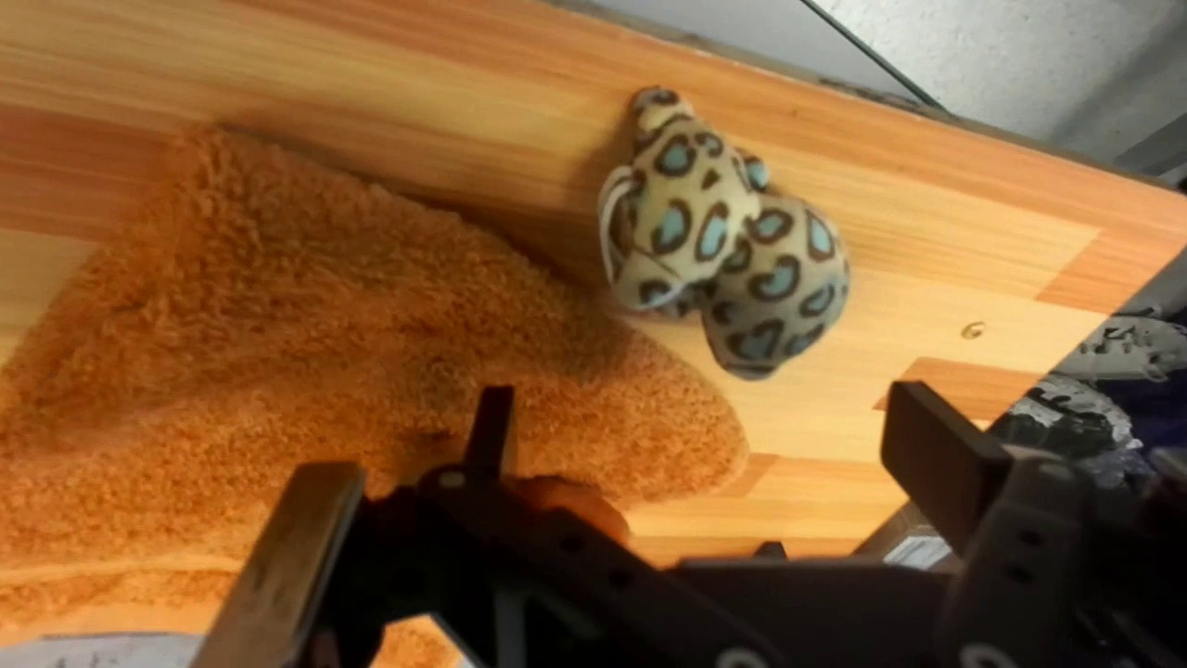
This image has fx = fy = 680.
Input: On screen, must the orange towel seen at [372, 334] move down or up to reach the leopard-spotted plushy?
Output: up
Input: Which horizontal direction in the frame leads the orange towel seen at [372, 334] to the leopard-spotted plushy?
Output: right
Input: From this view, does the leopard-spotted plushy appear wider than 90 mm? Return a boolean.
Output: false
